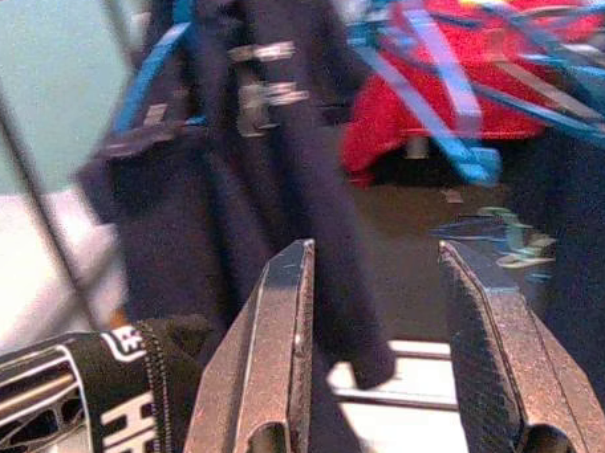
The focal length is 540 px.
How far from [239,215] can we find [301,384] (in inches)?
17.43

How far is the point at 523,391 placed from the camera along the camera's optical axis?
0.236 ft

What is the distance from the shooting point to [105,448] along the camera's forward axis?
0.171 meters

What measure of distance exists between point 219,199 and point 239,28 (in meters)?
0.155

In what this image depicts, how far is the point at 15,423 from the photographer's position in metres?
0.161

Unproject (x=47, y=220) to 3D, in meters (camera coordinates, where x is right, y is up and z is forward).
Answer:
(-0.322, 0.009, 0.695)

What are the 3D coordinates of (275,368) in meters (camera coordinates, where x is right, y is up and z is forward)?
(-0.004, -0.020, 0.077)

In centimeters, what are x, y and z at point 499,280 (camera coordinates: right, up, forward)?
(3.4, -0.9, 9.1)

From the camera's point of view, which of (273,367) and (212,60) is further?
(212,60)

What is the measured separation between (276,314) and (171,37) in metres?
0.408

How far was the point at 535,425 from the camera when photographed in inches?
2.71

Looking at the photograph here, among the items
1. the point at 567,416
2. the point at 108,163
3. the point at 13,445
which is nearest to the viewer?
the point at 567,416

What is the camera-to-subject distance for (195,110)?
476mm

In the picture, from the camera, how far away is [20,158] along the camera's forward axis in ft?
2.097

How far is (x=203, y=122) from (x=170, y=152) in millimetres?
40

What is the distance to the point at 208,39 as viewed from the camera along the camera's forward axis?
0.446m

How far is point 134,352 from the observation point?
0.177 meters

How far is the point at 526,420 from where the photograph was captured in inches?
2.74

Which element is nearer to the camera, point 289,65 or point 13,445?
point 13,445

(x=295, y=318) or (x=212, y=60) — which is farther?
(x=212, y=60)

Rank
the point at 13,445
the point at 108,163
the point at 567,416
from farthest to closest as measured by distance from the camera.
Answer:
the point at 108,163 > the point at 13,445 > the point at 567,416

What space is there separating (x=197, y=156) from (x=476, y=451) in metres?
0.430
